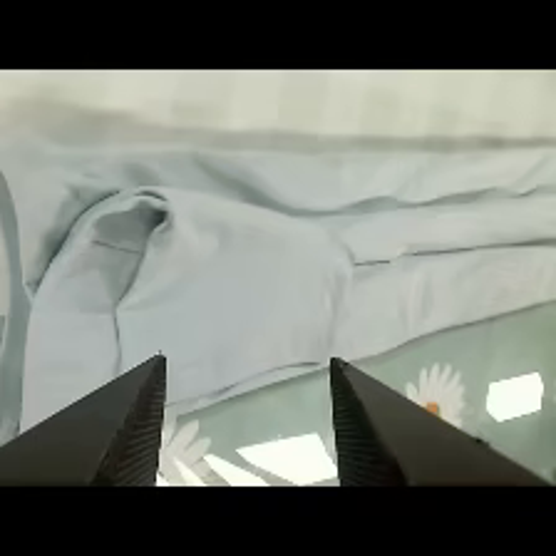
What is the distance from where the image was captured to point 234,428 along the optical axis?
0.446 m

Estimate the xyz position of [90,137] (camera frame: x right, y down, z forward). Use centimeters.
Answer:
(-9.2, -8.2, 32.7)

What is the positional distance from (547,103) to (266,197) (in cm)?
33.9

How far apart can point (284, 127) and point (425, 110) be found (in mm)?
143

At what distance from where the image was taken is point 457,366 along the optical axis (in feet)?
1.956

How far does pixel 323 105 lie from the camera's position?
1.363 feet

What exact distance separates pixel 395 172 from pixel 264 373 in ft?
0.629

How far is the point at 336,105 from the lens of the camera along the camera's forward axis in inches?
16.62

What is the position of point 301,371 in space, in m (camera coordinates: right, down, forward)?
(0.034, 0.066, 0.473)

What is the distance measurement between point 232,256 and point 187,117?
9.8 cm

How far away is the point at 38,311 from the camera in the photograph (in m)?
0.340

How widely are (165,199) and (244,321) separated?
4.35 inches

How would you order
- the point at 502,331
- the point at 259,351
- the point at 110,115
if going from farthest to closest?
the point at 502,331
the point at 259,351
the point at 110,115

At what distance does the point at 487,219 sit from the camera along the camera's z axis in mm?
562

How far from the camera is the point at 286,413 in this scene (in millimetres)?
474

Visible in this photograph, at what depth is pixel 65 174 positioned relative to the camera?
1.068 ft

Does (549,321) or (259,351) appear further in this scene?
(549,321)

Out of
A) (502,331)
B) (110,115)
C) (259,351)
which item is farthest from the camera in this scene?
(502,331)

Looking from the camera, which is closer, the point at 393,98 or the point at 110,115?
the point at 110,115

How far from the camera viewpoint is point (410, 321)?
0.537 metres

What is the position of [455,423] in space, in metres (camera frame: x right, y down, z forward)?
(0.203, 0.140, 0.616)

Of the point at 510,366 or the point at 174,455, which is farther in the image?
the point at 510,366

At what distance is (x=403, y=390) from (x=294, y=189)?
23.8 cm
